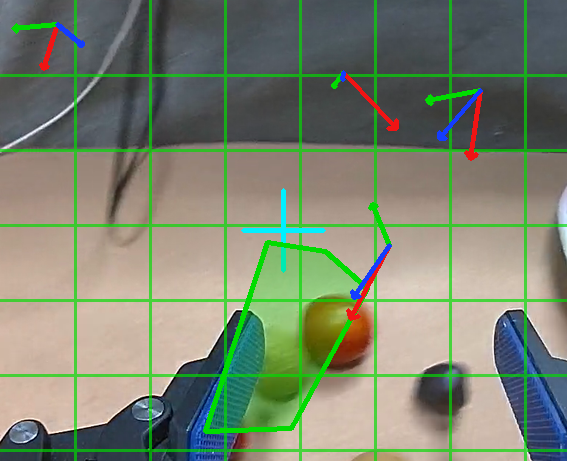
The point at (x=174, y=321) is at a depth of 21.5 centimetres.
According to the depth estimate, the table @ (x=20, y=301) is 21.5 centimetres from the camera.
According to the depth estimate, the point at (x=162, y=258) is 23.9 centimetres from the camera.
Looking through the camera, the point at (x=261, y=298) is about 22.6 centimetres away.
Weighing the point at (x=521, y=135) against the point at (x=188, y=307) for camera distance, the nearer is the point at (x=188, y=307).
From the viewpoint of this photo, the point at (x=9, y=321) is 20.7 centimetres away.
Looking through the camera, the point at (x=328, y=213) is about 26.5 centimetres away.
